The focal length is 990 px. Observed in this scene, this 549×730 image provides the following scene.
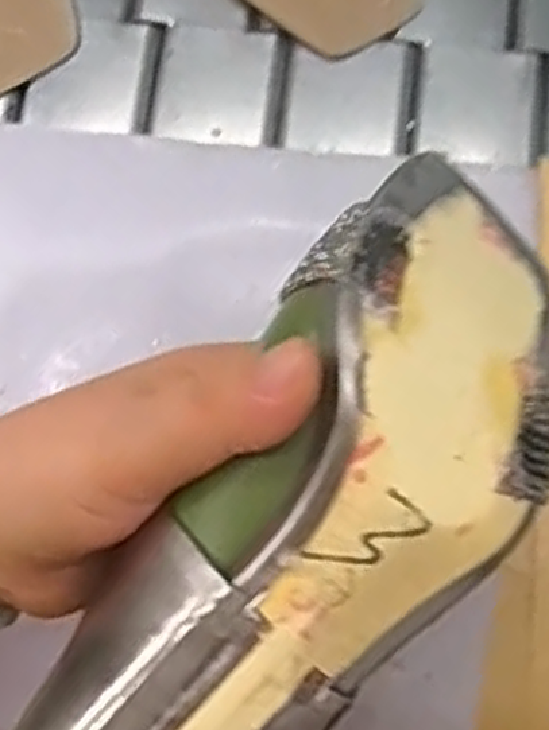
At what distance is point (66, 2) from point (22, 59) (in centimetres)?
3.8

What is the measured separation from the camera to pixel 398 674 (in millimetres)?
369

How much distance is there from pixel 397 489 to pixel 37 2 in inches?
14.55

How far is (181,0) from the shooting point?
494 mm

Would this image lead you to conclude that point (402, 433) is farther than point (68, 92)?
No

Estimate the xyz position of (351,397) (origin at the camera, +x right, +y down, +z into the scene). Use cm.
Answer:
(1.8, 0.8, 23.5)

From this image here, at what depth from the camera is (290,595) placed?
0.781 feet

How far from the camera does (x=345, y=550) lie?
0.776 feet

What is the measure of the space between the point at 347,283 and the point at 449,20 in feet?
0.96

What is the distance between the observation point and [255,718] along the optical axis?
238 mm

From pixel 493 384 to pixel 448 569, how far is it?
0.161 ft

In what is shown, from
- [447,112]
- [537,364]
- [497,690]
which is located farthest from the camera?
[447,112]

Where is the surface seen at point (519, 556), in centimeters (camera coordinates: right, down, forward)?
(9.2, 7.2, 36.8)

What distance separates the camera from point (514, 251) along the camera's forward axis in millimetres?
296

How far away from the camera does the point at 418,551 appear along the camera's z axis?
23.7cm

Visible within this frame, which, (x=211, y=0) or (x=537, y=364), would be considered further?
(x=211, y=0)

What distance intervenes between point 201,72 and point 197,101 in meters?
0.02

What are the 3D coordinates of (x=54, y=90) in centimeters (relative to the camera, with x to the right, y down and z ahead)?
(-10.8, -13.5, 48.9)

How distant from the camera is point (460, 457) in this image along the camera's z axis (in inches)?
9.50

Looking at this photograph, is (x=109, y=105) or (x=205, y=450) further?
(x=109, y=105)

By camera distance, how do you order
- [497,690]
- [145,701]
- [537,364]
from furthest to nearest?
[497,690] > [537,364] > [145,701]

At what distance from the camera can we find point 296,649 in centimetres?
23.9
